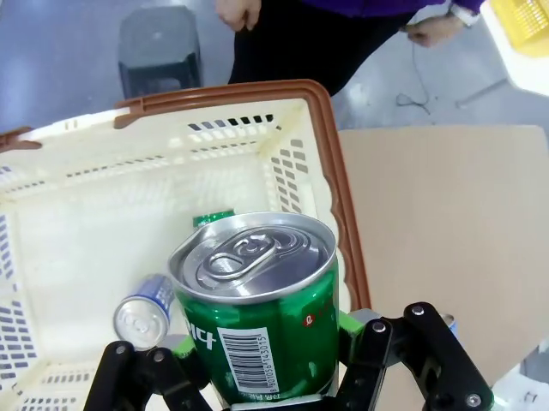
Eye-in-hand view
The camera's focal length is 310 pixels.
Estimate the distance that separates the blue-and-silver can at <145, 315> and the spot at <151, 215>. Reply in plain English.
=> The distance is about 6.3 inches.
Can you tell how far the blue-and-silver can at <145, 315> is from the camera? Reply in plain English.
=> 9.5 inches.
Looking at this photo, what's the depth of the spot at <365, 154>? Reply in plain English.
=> Looks like 17.8 inches.
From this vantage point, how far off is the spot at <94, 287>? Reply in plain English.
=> Somewhere near 13.4 inches.
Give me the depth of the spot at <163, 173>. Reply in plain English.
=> About 14.6 inches.
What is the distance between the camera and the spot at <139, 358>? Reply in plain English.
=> Roughly 4.2 inches from the viewpoint.
